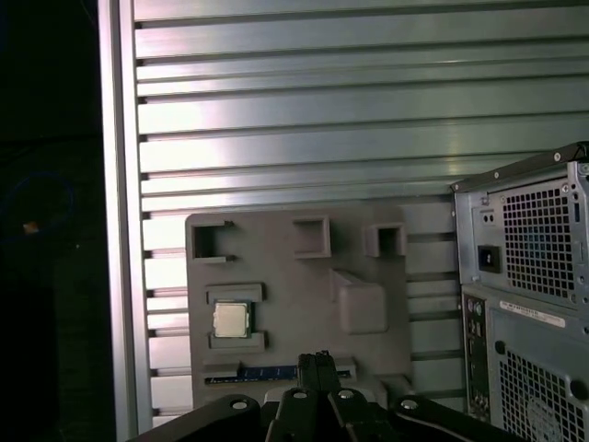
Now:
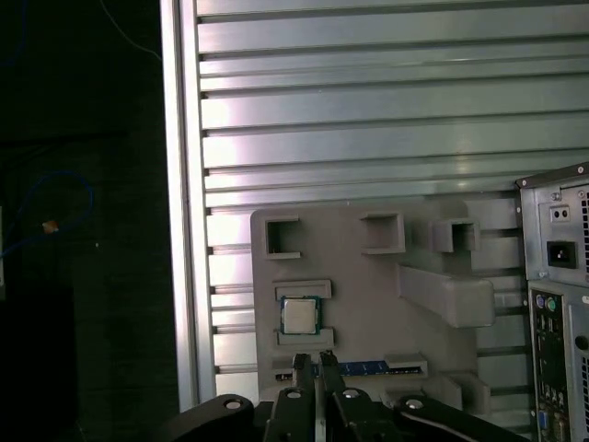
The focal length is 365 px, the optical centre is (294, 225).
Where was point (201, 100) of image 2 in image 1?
[138, 105]
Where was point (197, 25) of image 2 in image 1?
[134, 30]
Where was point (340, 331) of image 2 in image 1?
[272, 334]
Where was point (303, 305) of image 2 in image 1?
[234, 309]
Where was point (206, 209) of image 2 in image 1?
[143, 213]
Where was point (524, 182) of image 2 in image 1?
[456, 187]
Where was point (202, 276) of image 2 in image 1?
[137, 280]
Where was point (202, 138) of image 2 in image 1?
[139, 143]
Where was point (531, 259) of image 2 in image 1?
[466, 263]
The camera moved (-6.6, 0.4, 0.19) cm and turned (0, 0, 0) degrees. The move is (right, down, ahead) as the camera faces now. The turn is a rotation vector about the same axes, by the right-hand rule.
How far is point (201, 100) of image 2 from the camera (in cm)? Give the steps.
Match in image 1: (138, 105)
Lens distortion: small
Without the rotation = (138, 105) rotated by (0, 0, 0) degrees = (138, 105)
Shift in x = 138 - 201 = -63 px
Pixels from centre = 138 - 294 = -156 px
Depth = (focal length × move right - pixels from centre × move ahead) / shift = (365 × (-6.6) - (-156) × 0.19) / (-63) = (-2409 - (-29.64)) / (-63) = -2379.36 / (-63) = 37.8 cm
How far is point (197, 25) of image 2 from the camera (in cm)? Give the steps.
Match in image 1: (134, 30)
Lens distortion: small
Without the rotation = (134, 30) rotated by (0, 0, 0) degrees = (134, 30)
Shift in x = 134 - 197 = -63 px
Pixels from centre = 134 - 294 = -160 px
Depth = (focal length × move right - pixels from centre × move ahead) / shift = (365 × (-6.6) - (-160) × 0.19) / (-63) = (-2409 - (-30.4)) / (-63) = -2378.6 / (-63) = 37.8 cm
